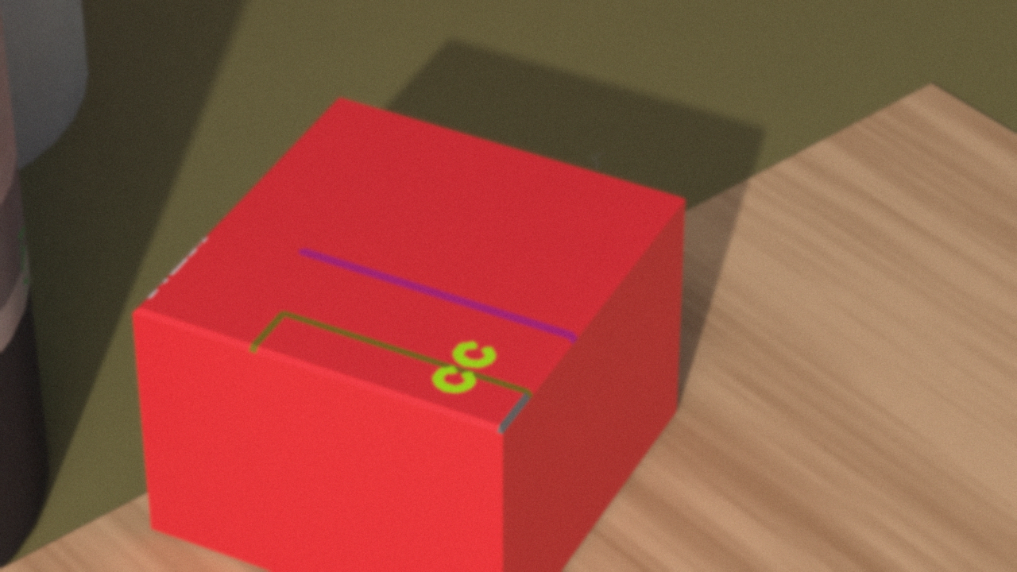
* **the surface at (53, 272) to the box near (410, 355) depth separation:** 0.096 m
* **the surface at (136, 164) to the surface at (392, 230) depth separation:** 0.097 m
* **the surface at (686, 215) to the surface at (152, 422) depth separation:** 0.085 m
